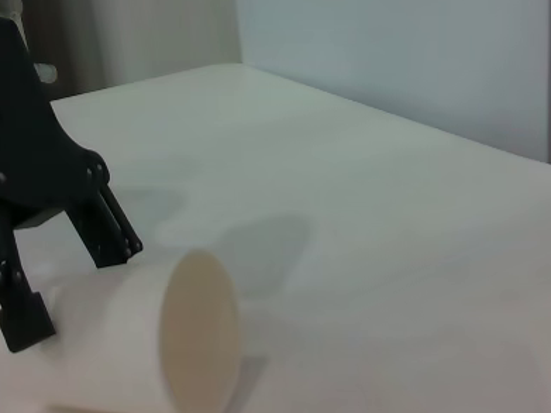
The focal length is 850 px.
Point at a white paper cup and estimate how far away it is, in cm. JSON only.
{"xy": [147, 346], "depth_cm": 31.6}
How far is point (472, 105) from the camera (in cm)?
62.4
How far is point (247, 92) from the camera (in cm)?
80.8
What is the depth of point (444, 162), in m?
0.594
